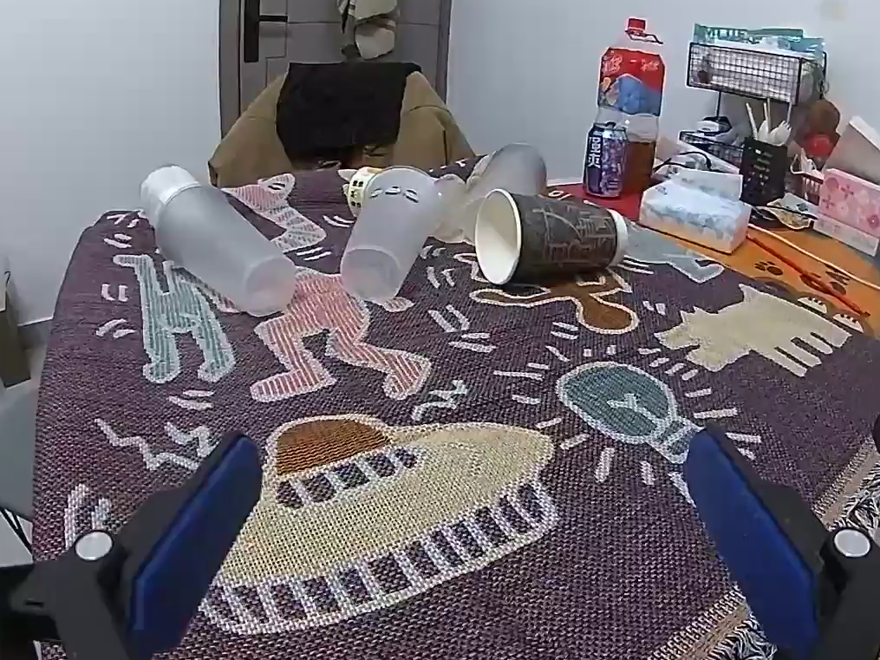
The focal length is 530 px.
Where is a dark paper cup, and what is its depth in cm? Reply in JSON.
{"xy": [526, 238], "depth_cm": 46.6}
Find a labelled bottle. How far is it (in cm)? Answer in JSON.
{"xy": [204, 234], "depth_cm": 43.3}
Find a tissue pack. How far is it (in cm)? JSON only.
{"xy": [695, 214], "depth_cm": 65.5}
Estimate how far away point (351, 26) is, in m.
1.684
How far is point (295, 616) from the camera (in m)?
0.193
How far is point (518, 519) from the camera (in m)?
0.260
